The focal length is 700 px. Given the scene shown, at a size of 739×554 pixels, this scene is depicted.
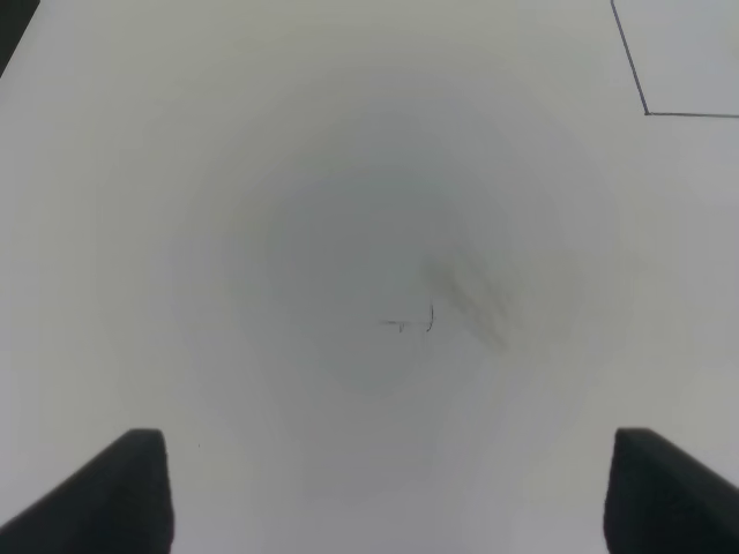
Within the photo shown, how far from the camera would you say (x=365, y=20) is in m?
0.537

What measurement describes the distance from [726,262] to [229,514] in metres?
0.311

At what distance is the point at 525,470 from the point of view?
34.6 cm

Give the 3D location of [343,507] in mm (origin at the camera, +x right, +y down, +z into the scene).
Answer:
(-12, 111, 335)

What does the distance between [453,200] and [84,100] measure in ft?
0.850

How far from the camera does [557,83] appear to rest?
499mm

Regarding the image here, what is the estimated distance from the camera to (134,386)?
1.210 ft

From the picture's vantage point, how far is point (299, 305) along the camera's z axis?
397 mm

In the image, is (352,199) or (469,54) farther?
(469,54)

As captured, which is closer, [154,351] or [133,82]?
[154,351]

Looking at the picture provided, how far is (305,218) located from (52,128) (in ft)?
0.601

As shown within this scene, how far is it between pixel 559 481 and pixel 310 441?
4.86 inches

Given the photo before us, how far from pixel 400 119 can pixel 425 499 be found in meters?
0.256

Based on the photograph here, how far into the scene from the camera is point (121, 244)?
0.418 m

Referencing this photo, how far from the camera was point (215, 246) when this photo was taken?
0.419 m

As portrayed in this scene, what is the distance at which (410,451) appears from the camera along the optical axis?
0.350 metres

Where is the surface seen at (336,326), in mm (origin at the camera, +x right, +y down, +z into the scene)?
(-18, 29, 390)

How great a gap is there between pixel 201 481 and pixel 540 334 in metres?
0.194

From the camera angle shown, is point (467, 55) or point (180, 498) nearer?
point (180, 498)

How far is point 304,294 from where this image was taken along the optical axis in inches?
15.78

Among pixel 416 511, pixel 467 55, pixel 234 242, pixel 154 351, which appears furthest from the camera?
pixel 467 55

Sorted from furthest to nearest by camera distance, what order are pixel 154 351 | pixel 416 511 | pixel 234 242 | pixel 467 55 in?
pixel 467 55, pixel 234 242, pixel 154 351, pixel 416 511

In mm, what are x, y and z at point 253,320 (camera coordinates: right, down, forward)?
(-64, 26, 391)
